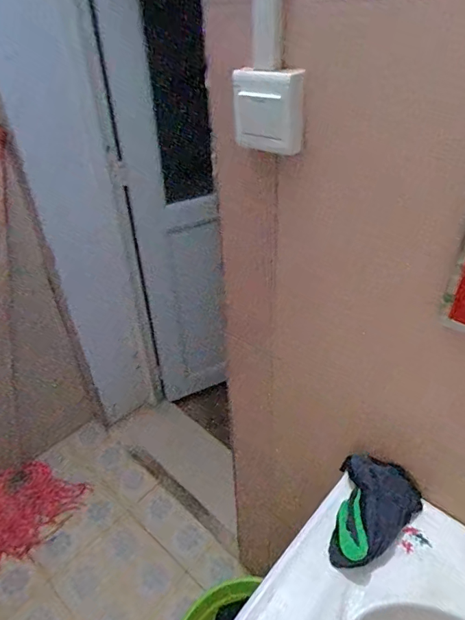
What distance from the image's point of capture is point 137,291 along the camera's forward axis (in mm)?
1475

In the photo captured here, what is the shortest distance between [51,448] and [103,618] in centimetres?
61.6

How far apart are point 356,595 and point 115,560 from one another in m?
1.042

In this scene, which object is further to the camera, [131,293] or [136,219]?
[131,293]

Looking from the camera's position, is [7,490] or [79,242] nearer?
[79,242]

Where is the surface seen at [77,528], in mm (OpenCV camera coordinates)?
(-510, 720, 1437)

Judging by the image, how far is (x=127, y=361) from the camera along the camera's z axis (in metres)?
1.684

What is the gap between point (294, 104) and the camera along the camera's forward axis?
19.00 inches

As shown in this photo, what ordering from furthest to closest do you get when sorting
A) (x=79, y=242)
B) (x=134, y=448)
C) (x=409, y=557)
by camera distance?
(x=134, y=448)
(x=79, y=242)
(x=409, y=557)

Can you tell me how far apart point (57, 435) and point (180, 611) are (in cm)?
74.1

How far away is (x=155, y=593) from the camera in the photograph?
4.170 feet

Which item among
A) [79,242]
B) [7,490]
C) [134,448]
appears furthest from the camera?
[134,448]

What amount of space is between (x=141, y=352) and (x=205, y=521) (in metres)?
0.649

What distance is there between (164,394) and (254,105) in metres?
1.436

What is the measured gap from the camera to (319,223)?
3.476ft

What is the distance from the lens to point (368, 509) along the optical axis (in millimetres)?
625

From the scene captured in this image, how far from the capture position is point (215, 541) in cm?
144.7

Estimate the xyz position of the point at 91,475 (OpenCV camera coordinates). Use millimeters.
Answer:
(-512, 602, 1584)

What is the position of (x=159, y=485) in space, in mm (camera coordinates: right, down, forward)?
(-262, 628, 1562)

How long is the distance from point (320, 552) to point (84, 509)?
1141 millimetres

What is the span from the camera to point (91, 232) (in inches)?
47.34

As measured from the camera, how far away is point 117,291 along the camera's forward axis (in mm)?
1448

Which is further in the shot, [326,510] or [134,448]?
[134,448]
